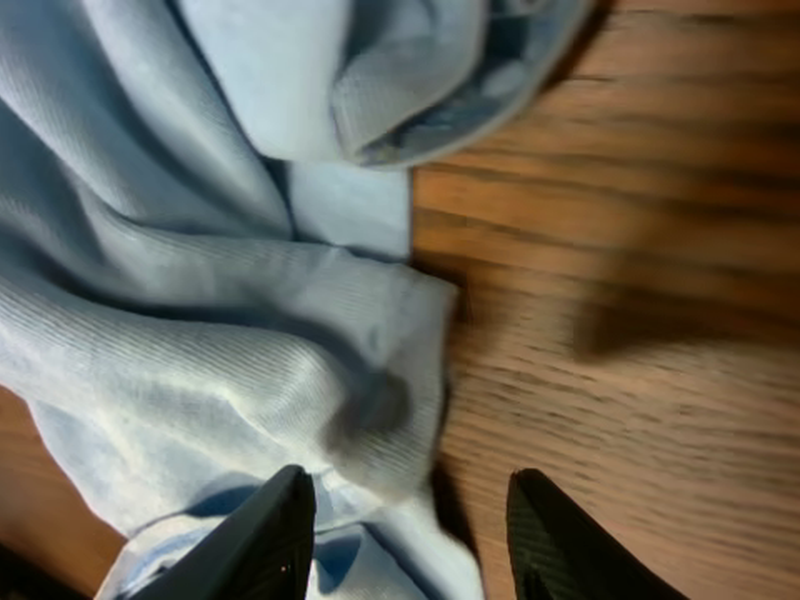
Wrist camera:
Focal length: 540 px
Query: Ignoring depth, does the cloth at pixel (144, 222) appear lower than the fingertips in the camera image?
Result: no
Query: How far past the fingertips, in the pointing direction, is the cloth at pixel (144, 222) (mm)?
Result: 32
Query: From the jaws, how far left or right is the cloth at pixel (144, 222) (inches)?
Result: left: 2.1
